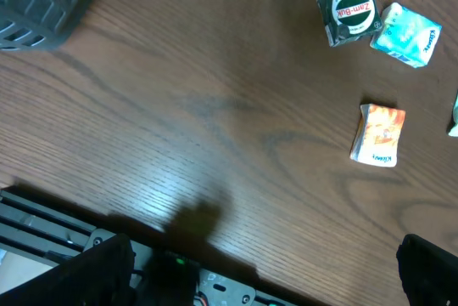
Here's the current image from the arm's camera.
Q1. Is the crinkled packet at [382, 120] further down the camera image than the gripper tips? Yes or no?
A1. no

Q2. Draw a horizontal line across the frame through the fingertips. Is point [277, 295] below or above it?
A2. below

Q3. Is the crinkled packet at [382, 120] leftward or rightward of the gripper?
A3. right

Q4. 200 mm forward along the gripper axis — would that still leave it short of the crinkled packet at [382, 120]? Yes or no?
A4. yes

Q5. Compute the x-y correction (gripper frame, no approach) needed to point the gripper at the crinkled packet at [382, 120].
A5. right: 147 mm, then down: 39 mm

